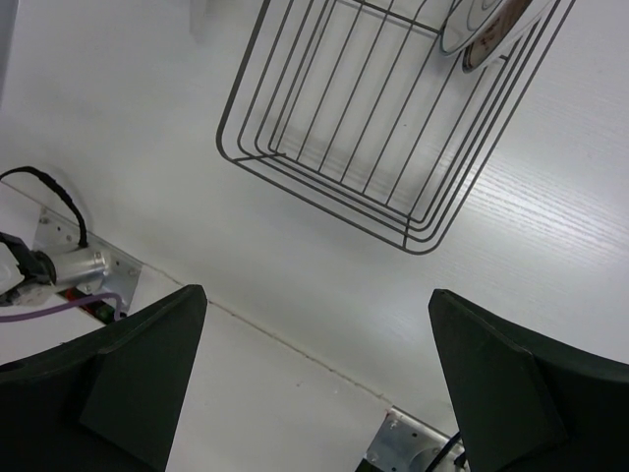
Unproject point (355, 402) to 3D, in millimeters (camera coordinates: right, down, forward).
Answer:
(45, 218, 520)

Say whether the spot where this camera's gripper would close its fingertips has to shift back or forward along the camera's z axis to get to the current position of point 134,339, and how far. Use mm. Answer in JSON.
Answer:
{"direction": "back", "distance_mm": 56}

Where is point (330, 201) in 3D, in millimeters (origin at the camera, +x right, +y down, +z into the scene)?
(11, -50, 489)

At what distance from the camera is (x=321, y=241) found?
0.50 metres

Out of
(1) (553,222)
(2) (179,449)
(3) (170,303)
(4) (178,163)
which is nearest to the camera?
(3) (170,303)

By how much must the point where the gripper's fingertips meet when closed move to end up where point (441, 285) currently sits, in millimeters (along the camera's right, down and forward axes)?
(148, 33, 319)

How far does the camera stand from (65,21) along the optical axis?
551 millimetres

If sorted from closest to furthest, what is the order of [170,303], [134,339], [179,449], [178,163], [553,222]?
[134,339] < [170,303] < [553,222] < [178,163] < [179,449]

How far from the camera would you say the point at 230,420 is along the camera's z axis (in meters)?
0.58

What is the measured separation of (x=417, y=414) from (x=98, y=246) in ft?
1.73

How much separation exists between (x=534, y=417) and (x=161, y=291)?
1.899ft

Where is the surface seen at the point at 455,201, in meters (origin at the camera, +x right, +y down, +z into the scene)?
(0.156, -0.046, 0.449)

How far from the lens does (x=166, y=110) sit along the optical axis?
0.53 metres

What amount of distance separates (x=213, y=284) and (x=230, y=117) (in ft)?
0.76

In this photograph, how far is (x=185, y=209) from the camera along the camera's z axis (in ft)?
1.79

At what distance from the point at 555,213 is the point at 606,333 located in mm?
147

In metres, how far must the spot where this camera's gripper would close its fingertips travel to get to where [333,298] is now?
0.36

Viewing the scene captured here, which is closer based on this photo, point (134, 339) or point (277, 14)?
point (134, 339)

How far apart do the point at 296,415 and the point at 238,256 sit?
0.788 ft

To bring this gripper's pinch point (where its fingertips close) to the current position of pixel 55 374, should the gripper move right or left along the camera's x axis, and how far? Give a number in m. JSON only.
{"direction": "left", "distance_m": 0.044}

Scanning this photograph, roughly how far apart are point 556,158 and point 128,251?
1.925 ft

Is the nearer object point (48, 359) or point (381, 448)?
point (48, 359)

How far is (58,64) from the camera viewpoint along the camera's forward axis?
0.57 meters

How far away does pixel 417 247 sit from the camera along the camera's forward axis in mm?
469

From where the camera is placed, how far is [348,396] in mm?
521

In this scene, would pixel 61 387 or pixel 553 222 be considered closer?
pixel 61 387

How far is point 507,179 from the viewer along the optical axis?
16.89 inches
